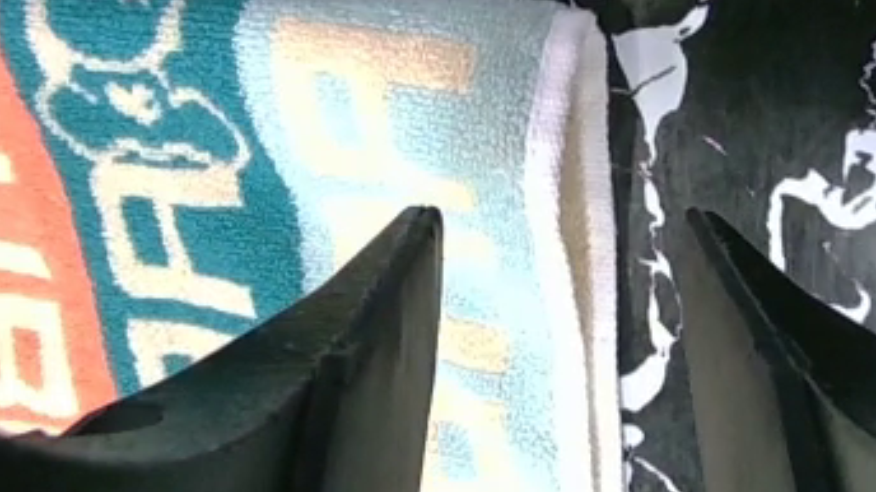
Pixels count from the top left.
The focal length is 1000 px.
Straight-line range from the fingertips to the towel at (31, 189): 0.150m.
